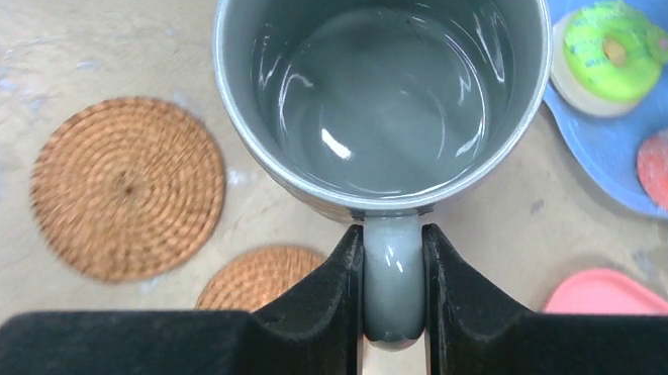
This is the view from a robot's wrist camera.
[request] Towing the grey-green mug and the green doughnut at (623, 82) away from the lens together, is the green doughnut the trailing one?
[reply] no
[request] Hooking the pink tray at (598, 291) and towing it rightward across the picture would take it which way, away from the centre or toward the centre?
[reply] away from the centre
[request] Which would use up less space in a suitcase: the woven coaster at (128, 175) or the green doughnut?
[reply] the green doughnut
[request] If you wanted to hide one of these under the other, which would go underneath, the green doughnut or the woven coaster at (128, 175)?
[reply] the green doughnut
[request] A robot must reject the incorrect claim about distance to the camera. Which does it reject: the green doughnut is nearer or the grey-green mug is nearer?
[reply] the green doughnut is nearer
